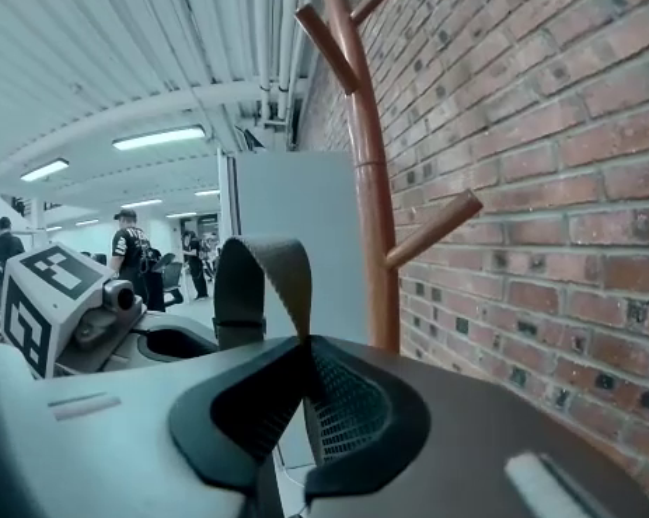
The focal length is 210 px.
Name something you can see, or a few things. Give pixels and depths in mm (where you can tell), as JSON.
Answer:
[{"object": "strap", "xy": [262, 272]}, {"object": "coat rack", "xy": [370, 196], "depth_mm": 179}]

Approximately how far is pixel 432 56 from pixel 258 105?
2556 mm

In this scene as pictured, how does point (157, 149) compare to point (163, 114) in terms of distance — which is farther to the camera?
point (157, 149)

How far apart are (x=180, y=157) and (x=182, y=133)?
1.715 metres

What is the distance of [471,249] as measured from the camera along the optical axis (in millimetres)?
434

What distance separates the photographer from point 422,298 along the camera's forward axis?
0.640 meters

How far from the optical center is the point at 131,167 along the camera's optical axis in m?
2.901

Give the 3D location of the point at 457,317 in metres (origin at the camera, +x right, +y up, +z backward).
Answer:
(0.345, -0.155, -0.501)

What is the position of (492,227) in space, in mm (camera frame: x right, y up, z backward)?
(343, 57, -369)

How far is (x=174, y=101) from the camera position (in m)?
1.552

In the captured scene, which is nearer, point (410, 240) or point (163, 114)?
point (410, 240)

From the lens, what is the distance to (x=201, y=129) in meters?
1.886

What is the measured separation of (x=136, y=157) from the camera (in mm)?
2655

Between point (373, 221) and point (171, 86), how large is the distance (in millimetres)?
2685

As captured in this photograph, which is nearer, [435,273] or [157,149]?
[435,273]

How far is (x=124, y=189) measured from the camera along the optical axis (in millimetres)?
3212

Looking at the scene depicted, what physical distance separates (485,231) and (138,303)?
562mm

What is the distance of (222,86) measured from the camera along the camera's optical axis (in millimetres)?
1643
